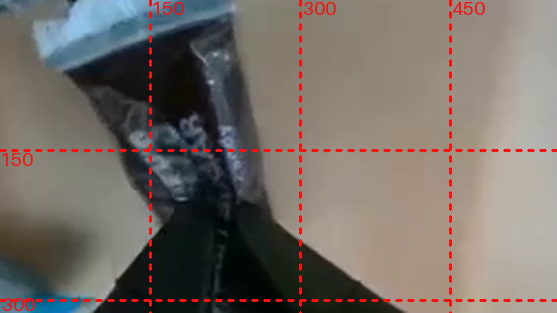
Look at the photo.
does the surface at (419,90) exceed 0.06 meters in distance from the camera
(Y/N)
Y

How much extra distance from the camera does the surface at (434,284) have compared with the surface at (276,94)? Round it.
0.03 meters

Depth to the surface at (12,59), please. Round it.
0.10 meters

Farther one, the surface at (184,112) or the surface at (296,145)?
the surface at (296,145)

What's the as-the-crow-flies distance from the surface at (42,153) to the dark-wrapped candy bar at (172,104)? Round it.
0.03 meters

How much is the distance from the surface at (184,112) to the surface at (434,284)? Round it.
0.07 meters

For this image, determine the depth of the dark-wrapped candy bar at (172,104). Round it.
0.10 meters

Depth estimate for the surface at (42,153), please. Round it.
0.11 meters

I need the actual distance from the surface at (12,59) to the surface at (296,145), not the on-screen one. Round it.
0.05 meters

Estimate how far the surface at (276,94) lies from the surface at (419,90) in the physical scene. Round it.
0.03 meters

